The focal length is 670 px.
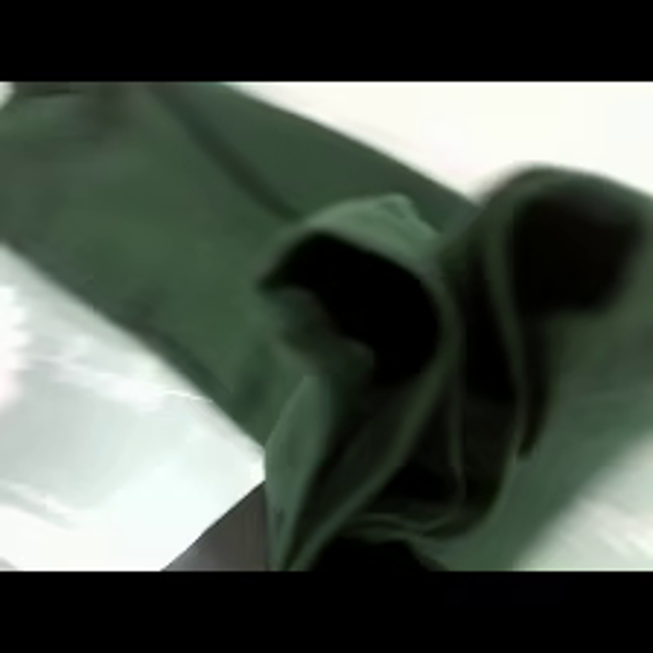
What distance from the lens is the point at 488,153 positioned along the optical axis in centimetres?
32.6

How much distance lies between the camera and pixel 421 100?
0.341 meters

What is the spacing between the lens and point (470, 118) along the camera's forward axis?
33.0cm

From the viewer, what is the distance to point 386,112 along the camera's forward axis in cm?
35.1

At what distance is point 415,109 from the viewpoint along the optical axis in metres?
0.343

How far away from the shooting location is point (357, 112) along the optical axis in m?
0.359

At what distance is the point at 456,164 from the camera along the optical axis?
33.4 cm

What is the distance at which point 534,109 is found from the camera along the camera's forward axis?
31.5 centimetres

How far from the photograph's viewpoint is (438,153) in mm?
338
